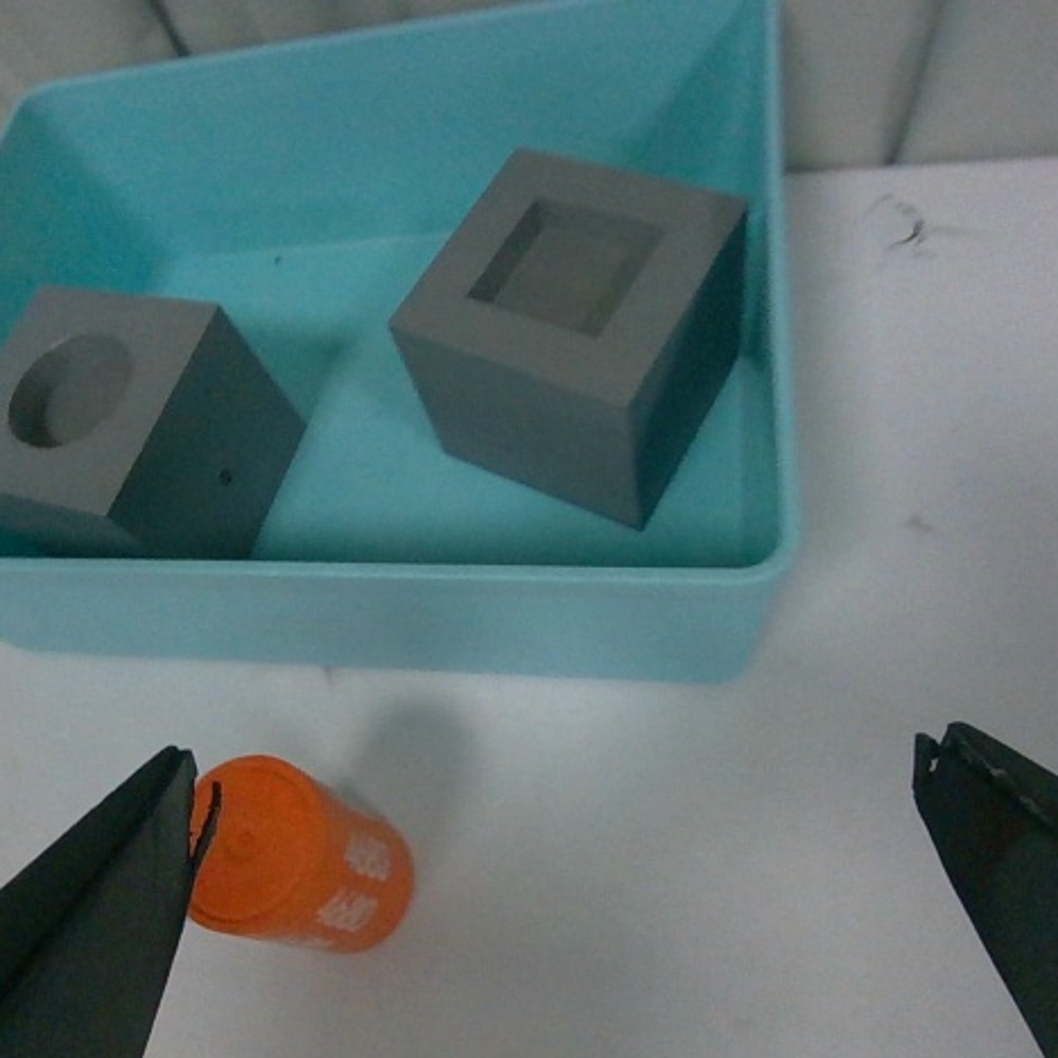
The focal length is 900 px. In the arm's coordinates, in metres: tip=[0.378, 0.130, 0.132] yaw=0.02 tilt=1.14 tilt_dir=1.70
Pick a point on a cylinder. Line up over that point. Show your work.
Cylinder: pixel (295, 855)
Where the gripper would land: (640, 1011)
Offset right in the image ≈ -0.078 m
Offset up in the image ≈ 0.027 m
Image right, in the arm's axes = (cos(yaw), sin(yaw)) = (cos(0.02), sin(0.02)) = (1.000, 0.020)
Image up, in the arm's axes = (-sin(yaw), cos(yaw)) = (-0.020, 1.000)
Move = offset right * image right + offset up * image up = -0.078 * (1.000, 0.020) + 0.027 * (-0.020, 1.000) = (-0.079, 0.025) m
Goal = tip + move = (0.378, 0.130) + (-0.079, 0.025) = (0.299, 0.155) m
Distance to move = sqrt((-0.079)^2 + 0.025^2) = 0.083 m
Lined up before the move (within 0.02 m)? 0.083 >= 0.02, so no
